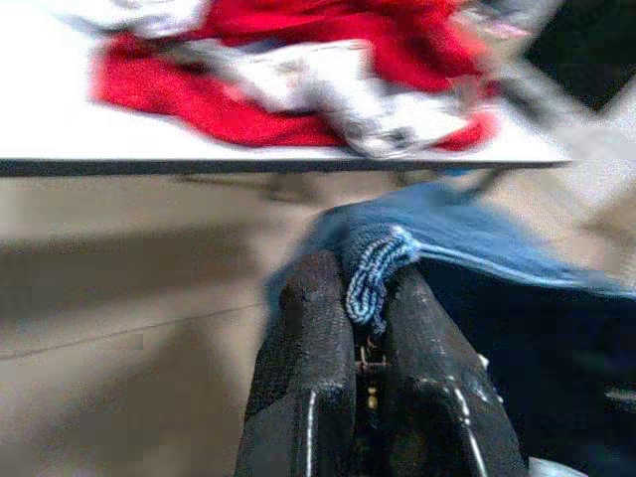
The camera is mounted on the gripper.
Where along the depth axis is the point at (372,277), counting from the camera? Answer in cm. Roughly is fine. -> Estimated at 7cm.
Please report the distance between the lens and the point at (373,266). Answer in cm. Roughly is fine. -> Depth: 7cm.
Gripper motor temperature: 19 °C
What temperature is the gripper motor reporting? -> 19 °C
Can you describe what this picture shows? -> A dark two-fingered gripper pinches a piece of blue fabric in front of a white table with a pile of red and white cloth on it.
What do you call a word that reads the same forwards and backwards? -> It is called a palindrome.
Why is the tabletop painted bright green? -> It isn't green; the tabletop is white.
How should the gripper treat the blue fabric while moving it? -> Keep a firm hold on the pinched edge and lift slowly so the cloth doesn't slip or snag on the table.
